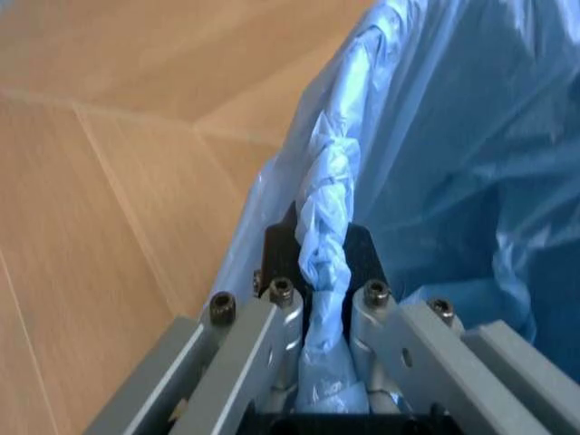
Question: Compute the depth of the spot at (159, 283) in camera coordinates. (in cm) Return JSON.
Answer: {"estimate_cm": 33.7}

Question: Tell me the distance from the viewpoint to the spot at (14, 73). (in cm) Return JSON.
Answer: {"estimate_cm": 42.7}

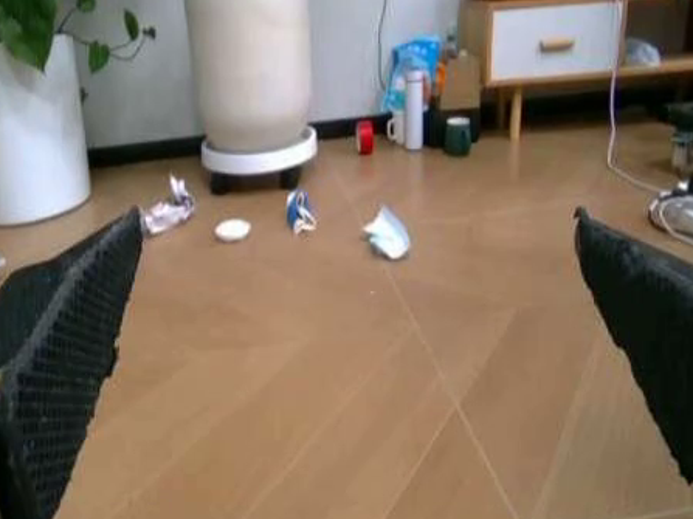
Question: Compute the depth of the spot at (306, 285) in camera coordinates. (in cm) Return JSON.
Answer: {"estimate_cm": 109.6}

Question: Tell me the distance from the viewpoint to the spot at (303, 274). (in cm) Return JSON.
Answer: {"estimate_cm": 114.2}

